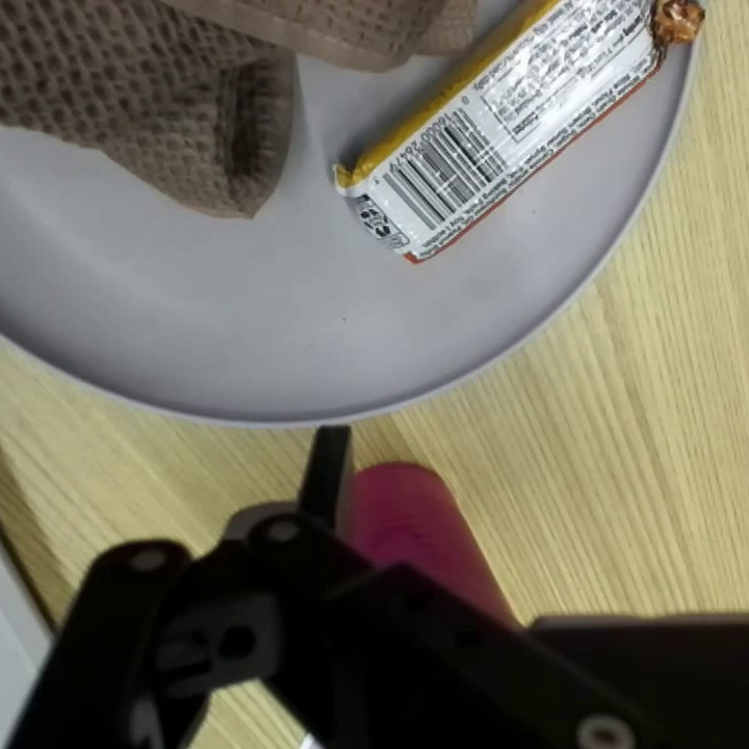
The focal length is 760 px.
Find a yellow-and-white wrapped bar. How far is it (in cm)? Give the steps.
Position in the image: (493, 125)
Edge pixels: (477, 49), (562, 151)
Span in the image = sqrt((562 - 477)^2 + (151 - 49)^2) = 133 px
Physical span ≈ 4.0 cm
Depth = focal length * physical span / span in the image = 760 * 4.0 / 133 = 22.9 cm
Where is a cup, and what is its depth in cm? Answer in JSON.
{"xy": [420, 520], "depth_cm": 29.4}
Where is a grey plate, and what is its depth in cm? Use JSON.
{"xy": [242, 342], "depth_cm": 28.2}
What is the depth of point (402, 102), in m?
0.25
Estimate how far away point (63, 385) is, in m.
0.28
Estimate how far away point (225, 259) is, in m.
0.27
